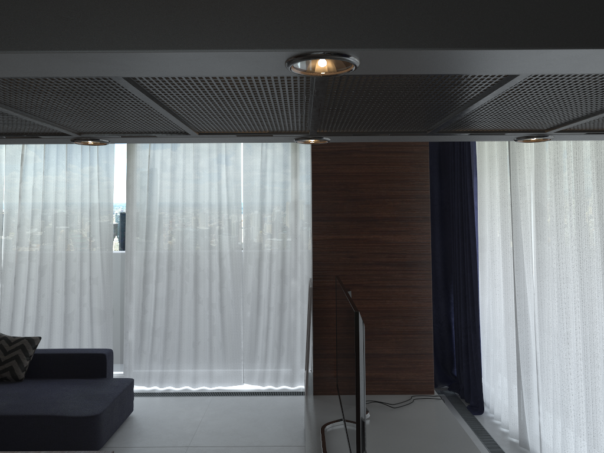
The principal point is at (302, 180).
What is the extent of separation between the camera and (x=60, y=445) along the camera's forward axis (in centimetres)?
362

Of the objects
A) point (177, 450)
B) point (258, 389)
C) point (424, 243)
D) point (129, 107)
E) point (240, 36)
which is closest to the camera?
point (240, 36)

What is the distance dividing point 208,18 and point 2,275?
18.8 ft

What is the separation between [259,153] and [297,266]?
1189 millimetres

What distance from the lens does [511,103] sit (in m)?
0.53

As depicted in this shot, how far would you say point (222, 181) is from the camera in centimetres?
517

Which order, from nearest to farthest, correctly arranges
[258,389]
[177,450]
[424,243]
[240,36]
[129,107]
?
[240,36]
[129,107]
[424,243]
[177,450]
[258,389]

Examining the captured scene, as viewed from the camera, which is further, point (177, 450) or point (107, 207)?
point (107, 207)

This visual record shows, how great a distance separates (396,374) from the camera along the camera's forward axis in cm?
342

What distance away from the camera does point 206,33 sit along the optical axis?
34 cm

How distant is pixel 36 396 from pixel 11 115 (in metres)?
4.11

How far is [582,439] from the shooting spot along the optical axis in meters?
2.94

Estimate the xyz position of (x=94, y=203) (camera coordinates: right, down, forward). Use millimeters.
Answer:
(-2080, 232, 5212)

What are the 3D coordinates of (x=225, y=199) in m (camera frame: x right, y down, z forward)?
(-0.77, 0.19, 5.20)

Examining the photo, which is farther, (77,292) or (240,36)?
(77,292)

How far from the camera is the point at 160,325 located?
5.13 metres

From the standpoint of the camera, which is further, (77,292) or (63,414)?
(77,292)

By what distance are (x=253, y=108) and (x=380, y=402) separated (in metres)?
3.06

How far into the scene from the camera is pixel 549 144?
3281 millimetres

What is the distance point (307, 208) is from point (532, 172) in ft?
7.29

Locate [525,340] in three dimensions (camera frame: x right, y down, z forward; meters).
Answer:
(1.57, 1.13, 3.66)

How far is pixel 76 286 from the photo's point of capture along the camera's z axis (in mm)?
5204

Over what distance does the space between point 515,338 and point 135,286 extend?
11.4ft
